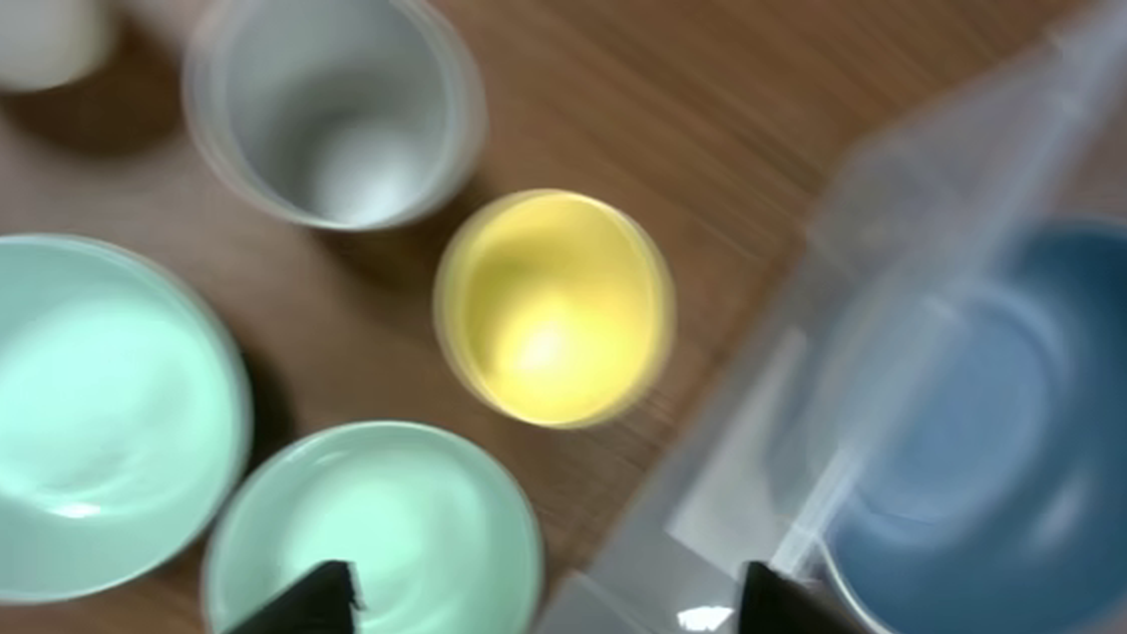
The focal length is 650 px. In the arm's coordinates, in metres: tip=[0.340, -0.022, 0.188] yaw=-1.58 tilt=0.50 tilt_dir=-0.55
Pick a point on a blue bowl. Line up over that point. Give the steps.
Blue bowl: at (1011, 522)
Going straight down, the gripper lands at: (435, 437)
Gap right in the image ≈ 0.310 m
Gap up in the image ≈ -0.059 m
Image right, in the arm's axes = (cos(yaw), sin(yaw)) = (cos(-1.58), sin(-1.58)) = (-0.009, -1.000)
Image up, in the arm's axes = (-sin(yaw), cos(yaw)) = (1.000, -0.009)
Move = gap right × image right + gap up × image up = 0.310 × (-0.009, -1.000) + (-0.059) × (1.000, -0.009) = (-0.062, -0.309) m
New position = tip + move = (0.340, -0.022) + (-0.062, -0.309) = (0.278, -0.331) m
Length of the move = √((-0.062)² + (-0.309)²) = 0.315 m
Already lined up (within 0.02 m)? 0.315 ≥ 0.02, so no
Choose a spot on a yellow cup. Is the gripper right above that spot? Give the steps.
Yellow cup: at (556, 289)
Going straight down, the gripper lands at: (435, 437)
Gap right in the image ≈ 0.055 m
Gap up in the image ≈ 0.060 m
Image right, in the arm's axes = (cos(yaw), sin(yaw)) = (cos(-1.58), sin(-1.58)) = (-0.009, -1.000)
Image up, in the arm's axes = (-sin(yaw), cos(yaw)) = (1.000, -0.009)
Move = gap right × image right + gap up × image up = 0.055 × (-0.009, -1.000) + 0.060 × (1.000, -0.009) = (0.060, -0.056) m
New position = tip + move = (0.340, -0.022) + (0.060, -0.056) = (0.400, -0.078) m
Length of the move = √(0.060² + (-0.056)²) = 0.082 m
Lined up (within 0.02 m)? 0.082 ≥ 0.02, so no
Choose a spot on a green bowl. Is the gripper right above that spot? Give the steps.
Green bowl: at (386, 498)
Going straight down, the gripper lands at: (435, 437)
Gap right in the image ≈ -0.017 m
Gap up in the image ≈ -0.033 m
Image right, in the arm's axes = (cos(yaw), sin(yaw)) = (cos(-1.58), sin(-1.58)) = (-0.009, -1.000)
Image up, in the arm's axes = (-sin(yaw), cos(yaw)) = (1.000, -0.009)
Move = gap right × image right + gap up × image up = -0.017 × (-0.009, -1.000) + (-0.033) × (1.000, -0.009) = (-0.033, 0.017) m
New position = tip + move = (0.340, -0.022) + (-0.033, 0.017) = (0.307, -0.005) m
Length of the move = √((-0.033)² + 0.017²) = 0.037 m
Lined up (within 0.02 m)? 0.037 ≥ 0.02, so no
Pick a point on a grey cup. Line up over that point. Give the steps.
Grey cup: at (333, 87)
Going straight down, the gripper lands at: (435, 437)
Gap right in the image ≈ -0.038 m
Gap up in the image ≈ 0.138 m
Image right, in the arm's axes = (cos(yaw), sin(yaw)) = (cos(-1.58), sin(-1.58)) = (-0.009, -1.000)
Image up, in the arm's axes = (-sin(yaw), cos(yaw)) = (1.000, -0.009)
Move = gap right × image right + gap up × image up = -0.038 × (-0.009, -1.000) + 0.138 × (1.000, -0.009) = (0.138, 0.037) m
New position = tip + move = (0.340, -0.022) + (0.138, 0.037) = (0.478, 0.015) m
Length of the move = √(0.138² + 0.037²) = 0.143 m
Already lined up (within 0.02 m)? 0.143 ≥ 0.02, so no
